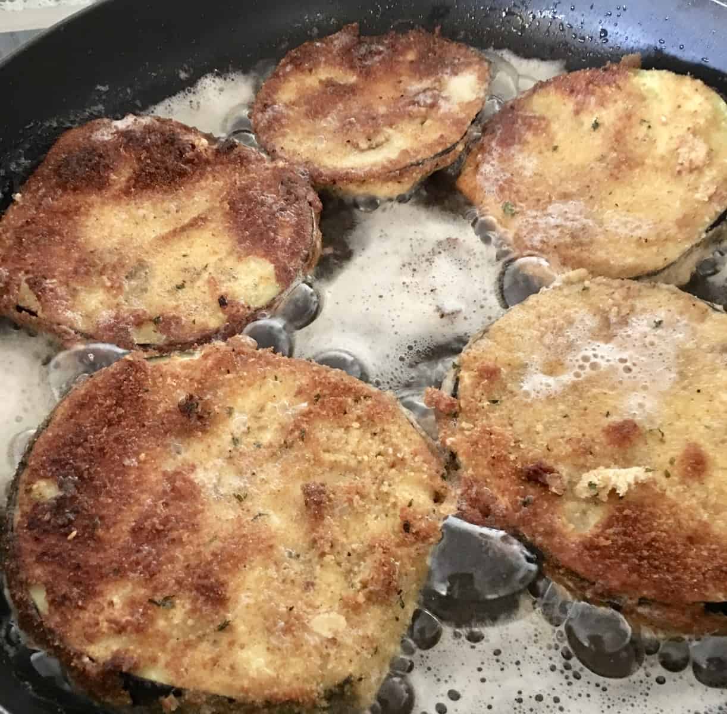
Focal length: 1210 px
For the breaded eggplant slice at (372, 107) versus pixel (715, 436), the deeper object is the breaded eggplant slice at (372, 107).
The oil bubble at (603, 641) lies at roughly 298 mm from the camera.
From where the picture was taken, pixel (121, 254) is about 341 mm away.
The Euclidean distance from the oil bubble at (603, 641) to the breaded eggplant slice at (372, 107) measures 177 mm.
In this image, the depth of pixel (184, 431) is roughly 307 mm.
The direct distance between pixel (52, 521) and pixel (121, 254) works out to 85 mm.
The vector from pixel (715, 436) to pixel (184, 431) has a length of 135 mm.
